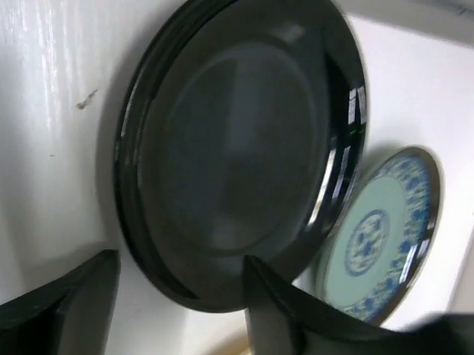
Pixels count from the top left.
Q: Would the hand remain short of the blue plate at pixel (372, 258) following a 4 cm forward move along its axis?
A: Yep
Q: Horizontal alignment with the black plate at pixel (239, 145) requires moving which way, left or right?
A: Right
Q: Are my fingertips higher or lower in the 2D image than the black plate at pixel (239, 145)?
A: Lower
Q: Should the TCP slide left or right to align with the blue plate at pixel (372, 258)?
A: Right
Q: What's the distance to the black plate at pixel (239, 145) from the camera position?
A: 16.6 cm
